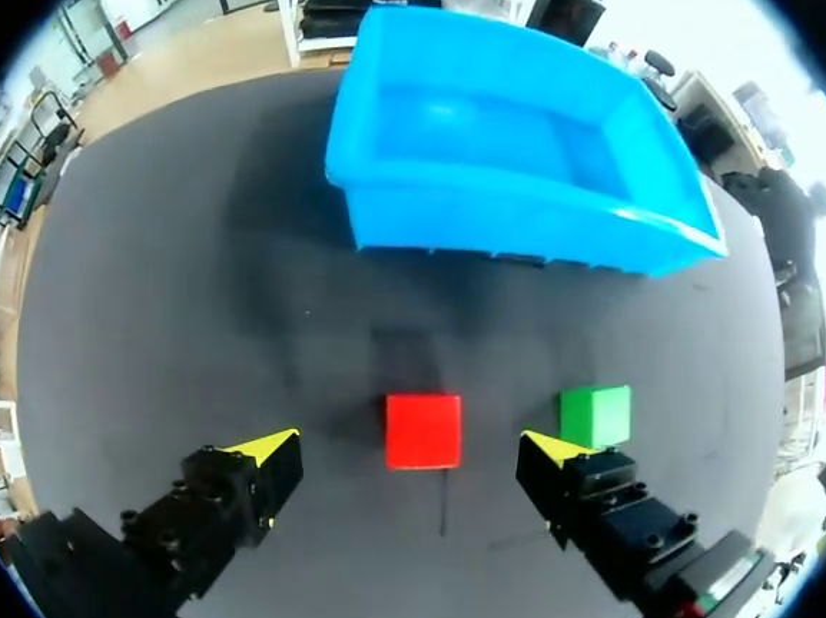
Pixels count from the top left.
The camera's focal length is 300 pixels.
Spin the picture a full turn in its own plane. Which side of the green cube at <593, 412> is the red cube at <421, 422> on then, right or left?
left
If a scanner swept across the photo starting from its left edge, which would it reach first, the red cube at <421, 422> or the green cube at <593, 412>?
the red cube
